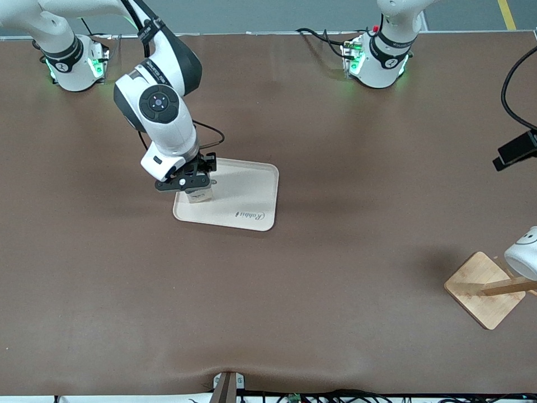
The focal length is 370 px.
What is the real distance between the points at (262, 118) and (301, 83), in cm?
20.2
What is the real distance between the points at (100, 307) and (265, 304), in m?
0.461
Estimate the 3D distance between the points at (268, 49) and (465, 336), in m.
1.076
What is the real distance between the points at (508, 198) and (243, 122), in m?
0.847
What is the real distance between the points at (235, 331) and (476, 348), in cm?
63.3
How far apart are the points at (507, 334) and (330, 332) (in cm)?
46.7
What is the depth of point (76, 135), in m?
1.225
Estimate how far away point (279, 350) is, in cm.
97.8
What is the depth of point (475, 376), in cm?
94.7
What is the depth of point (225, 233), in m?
1.098
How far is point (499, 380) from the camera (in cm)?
94.0
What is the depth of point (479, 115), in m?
1.228
